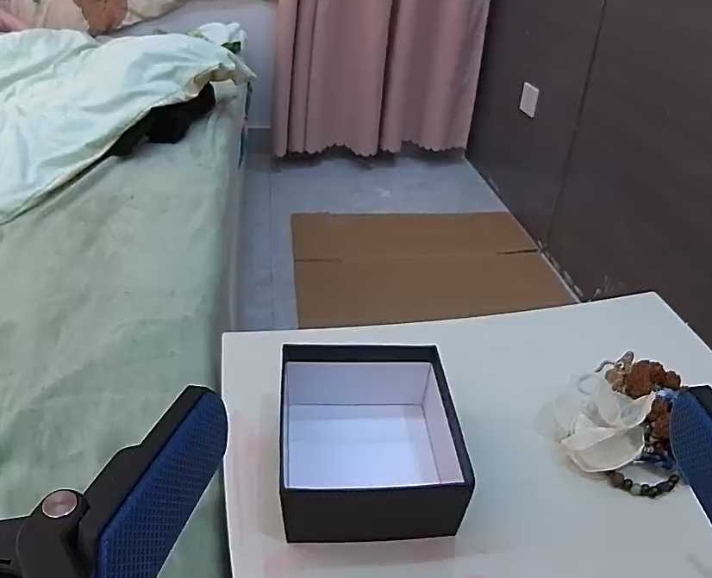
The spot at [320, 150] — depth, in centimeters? 177.3 centimeters
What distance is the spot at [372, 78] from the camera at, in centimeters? 160.4 centimeters
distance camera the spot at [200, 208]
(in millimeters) 620 millimeters
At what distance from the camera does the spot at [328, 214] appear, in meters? 1.527 meters
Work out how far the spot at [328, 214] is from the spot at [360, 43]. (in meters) 0.556 meters
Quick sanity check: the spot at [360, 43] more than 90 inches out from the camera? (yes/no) No
